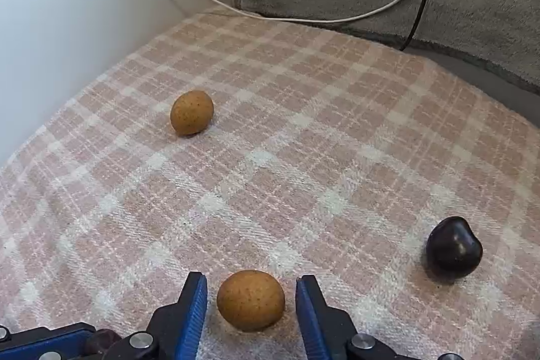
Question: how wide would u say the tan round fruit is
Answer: It measures about 28 millimeters.

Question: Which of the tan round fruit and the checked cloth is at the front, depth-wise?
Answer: It looks like the tan round fruit is nearer.

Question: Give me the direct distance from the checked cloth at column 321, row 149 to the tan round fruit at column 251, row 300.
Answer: approx 98 millimeters

